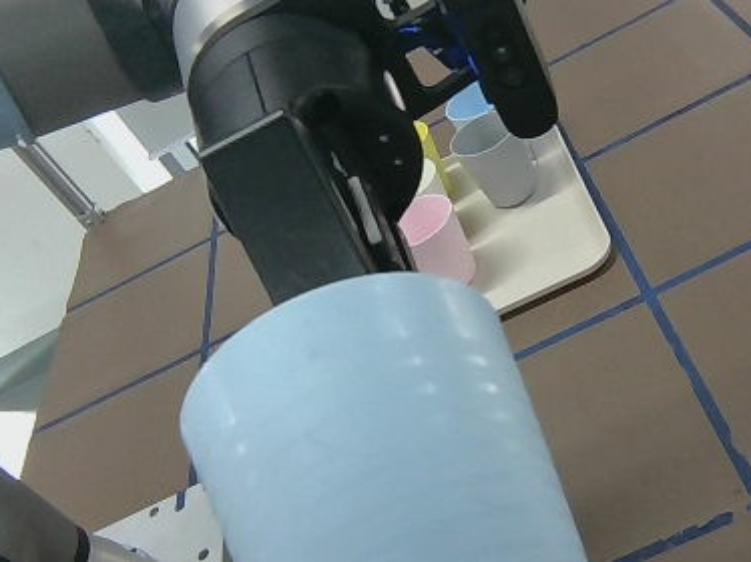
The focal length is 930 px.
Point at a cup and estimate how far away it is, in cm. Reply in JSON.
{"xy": [490, 153], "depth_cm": 97.7}
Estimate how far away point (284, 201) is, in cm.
23.8
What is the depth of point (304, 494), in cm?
17.3
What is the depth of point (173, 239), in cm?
132.6
